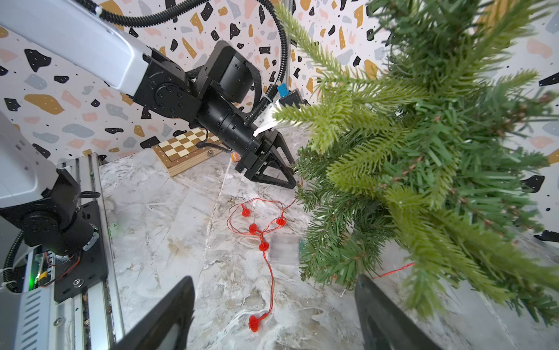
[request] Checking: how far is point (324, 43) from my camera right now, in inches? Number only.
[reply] 26.4
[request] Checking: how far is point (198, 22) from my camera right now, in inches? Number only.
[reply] 23.4
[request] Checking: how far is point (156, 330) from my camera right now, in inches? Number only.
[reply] 2.6
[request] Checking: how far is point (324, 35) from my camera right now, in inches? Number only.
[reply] 25.9
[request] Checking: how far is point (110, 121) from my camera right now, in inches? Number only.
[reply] 23.0
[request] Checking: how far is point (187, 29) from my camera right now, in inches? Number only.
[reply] 23.1
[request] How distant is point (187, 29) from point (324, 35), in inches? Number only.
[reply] 17.1
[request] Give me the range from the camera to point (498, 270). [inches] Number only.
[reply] 4.3
